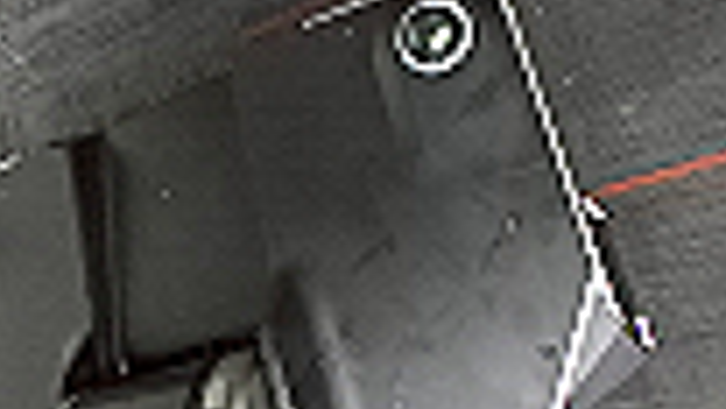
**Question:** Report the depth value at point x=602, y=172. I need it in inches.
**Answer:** Roughly 26.7 in

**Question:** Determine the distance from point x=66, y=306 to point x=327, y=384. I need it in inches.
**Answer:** Roughly 10.6 in

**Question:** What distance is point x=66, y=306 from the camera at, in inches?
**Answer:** Roughly 21.5 in

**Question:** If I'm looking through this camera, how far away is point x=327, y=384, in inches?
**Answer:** Roughly 17.4 in

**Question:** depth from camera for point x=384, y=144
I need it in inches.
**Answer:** Roughly 17.9 in

